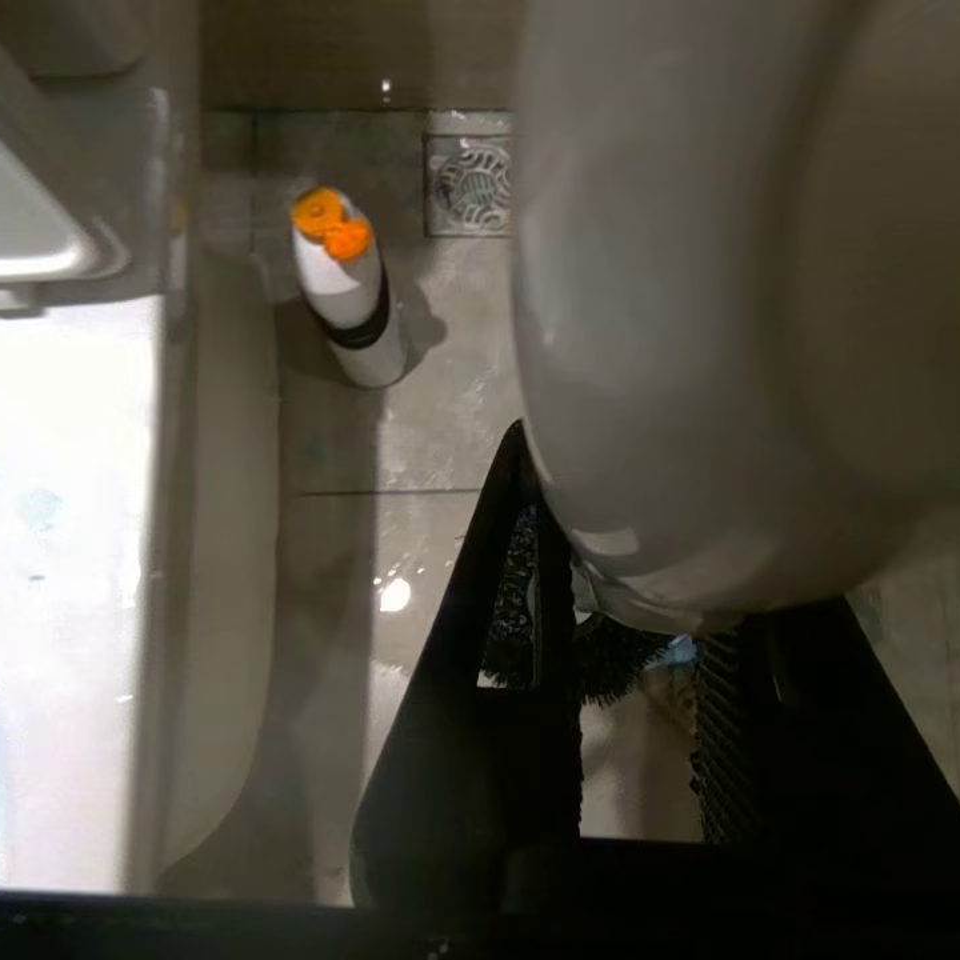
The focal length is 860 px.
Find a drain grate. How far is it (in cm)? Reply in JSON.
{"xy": [466, 158], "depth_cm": 79.9}
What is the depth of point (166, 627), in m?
0.354
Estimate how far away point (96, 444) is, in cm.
34.4
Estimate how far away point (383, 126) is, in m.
0.800
